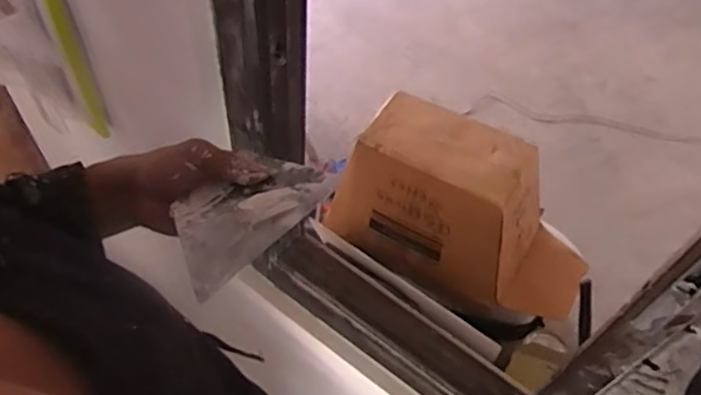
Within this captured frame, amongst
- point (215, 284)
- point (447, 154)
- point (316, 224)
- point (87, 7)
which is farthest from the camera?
point (316, 224)

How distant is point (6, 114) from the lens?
1.382 m

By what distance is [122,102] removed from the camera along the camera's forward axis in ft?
3.954

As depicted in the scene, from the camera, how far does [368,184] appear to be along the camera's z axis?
7.129 feet

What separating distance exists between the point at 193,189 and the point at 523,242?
2.015m

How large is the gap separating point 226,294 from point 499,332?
1.603 m

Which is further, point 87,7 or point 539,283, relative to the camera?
point 539,283

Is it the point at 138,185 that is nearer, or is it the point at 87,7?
the point at 138,185

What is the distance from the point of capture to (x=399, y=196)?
2124 millimetres

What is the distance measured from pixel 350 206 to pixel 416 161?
13.17 inches

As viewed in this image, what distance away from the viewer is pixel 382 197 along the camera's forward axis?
7.079 ft

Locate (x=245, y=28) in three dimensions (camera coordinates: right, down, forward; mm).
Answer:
(-121, -195, 697)

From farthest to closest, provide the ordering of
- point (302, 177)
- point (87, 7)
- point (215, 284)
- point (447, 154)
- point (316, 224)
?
point (316, 224) > point (447, 154) > point (87, 7) > point (302, 177) > point (215, 284)

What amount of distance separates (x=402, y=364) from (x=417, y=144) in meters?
1.113

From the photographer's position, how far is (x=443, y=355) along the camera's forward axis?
3.640ft

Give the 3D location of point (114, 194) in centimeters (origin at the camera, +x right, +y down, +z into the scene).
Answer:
(-19.3, -0.2, 49.6)

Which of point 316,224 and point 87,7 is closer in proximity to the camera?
point 87,7

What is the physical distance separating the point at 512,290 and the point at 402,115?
885 mm

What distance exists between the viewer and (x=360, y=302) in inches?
46.51

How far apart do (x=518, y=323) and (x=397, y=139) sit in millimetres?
1051

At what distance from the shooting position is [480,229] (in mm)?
2048

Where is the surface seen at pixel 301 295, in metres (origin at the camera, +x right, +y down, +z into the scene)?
(-0.094, 0.188, 1.166)

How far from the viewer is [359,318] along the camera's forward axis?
3.753 feet
